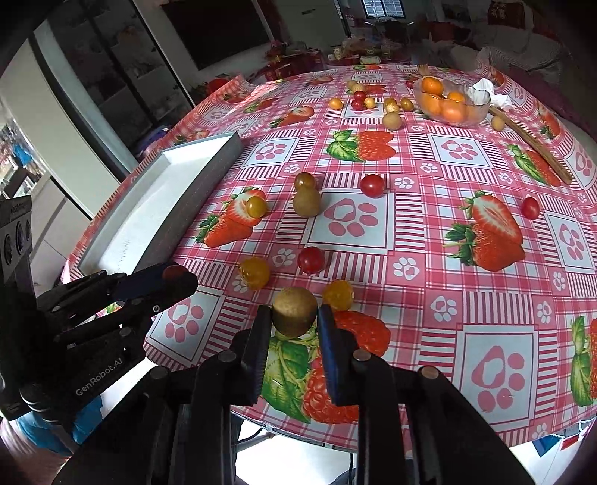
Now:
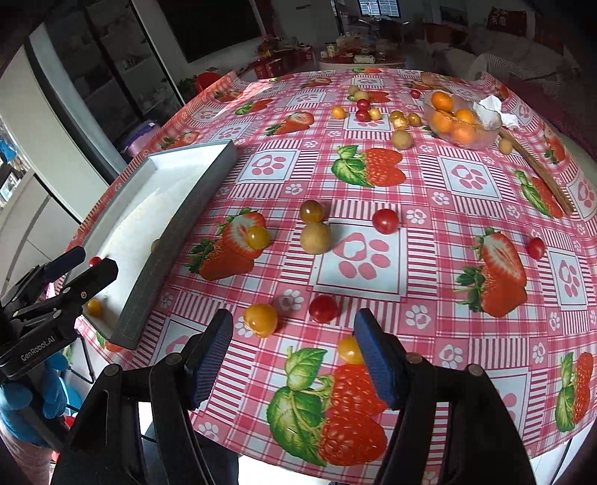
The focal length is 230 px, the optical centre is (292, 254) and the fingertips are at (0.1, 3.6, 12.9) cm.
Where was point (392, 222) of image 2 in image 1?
[377, 186]
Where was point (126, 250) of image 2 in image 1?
[139, 231]
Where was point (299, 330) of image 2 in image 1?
[289, 283]
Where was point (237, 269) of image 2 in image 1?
[237, 236]
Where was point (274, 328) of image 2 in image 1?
[266, 282]
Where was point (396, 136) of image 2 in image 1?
[385, 118]
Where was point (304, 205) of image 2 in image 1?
[298, 177]
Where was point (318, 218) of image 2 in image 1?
[311, 187]
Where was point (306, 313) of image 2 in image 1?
[297, 268]
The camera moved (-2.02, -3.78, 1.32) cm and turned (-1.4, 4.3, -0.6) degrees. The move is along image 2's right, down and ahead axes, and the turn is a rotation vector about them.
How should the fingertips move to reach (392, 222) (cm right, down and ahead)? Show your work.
In image 1: (377, 186)
Lens distortion: too large to triangulate
Estimated depth ≈ 17.3 cm
Right of the camera ≈ 8.1 cm
Down from the camera ≈ -2.6 cm
From the fingertips = (right, down, depth) - fingertips = (8.1, -2.6, 17.3) - (0.1, 3.6, 12.9) = (8.0, -6.2, 4.4) cm
Would the fingertips close on that exact spot? no
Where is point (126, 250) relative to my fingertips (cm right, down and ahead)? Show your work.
In image 1: (139, 231)
Lens distortion: too large to triangulate
Estimated depth ≈ 25.7 cm
Right of the camera ≈ -22.9 cm
Down from the camera ≈ -0.5 cm
From the fingertips = (right, down, depth) - fingertips = (-22.9, -0.5, 25.7) - (0.1, 3.6, 12.9) = (-23.0, -4.1, 12.8) cm
Would the fingertips close on that exact spot? no
